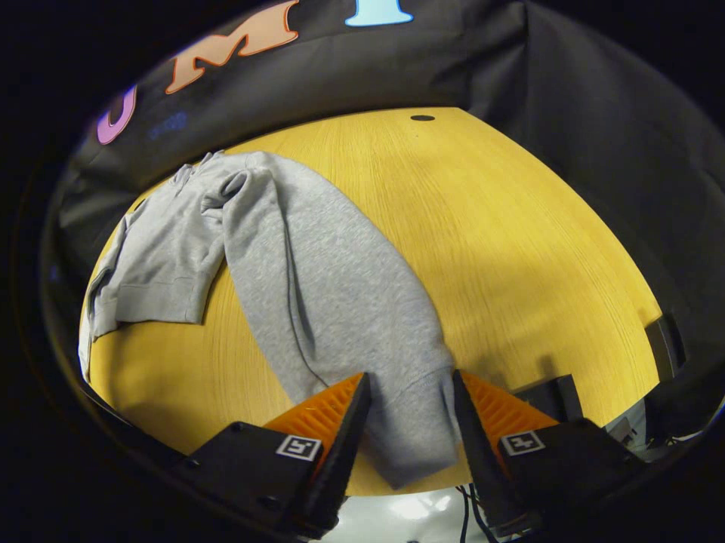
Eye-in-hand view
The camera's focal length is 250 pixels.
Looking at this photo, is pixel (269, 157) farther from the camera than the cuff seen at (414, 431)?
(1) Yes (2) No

1

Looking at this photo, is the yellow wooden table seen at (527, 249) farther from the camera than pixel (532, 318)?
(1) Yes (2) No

1

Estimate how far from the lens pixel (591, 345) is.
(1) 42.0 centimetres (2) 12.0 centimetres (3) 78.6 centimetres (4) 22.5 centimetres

2

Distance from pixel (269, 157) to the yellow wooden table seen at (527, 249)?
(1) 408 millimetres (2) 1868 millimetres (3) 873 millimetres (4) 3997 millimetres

1

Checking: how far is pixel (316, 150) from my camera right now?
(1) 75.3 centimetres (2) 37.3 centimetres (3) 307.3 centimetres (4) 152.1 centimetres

2

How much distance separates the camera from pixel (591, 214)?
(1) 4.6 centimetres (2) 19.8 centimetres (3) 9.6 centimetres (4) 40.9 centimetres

2

